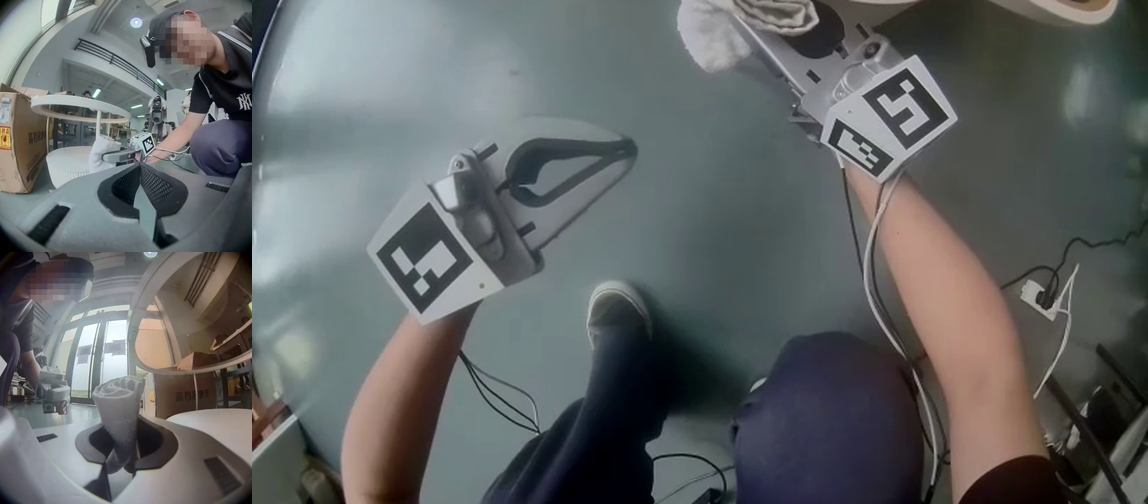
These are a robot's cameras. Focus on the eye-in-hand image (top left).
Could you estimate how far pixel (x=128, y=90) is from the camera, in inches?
about 167.0 inches
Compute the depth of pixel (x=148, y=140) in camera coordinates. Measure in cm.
about 26.8 centimetres
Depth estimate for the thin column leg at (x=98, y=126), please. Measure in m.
about 0.229 metres
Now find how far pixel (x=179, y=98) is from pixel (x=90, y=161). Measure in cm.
about 638.2 centimetres
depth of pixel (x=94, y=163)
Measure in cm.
about 20.4 centimetres
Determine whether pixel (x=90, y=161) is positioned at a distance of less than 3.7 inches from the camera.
no
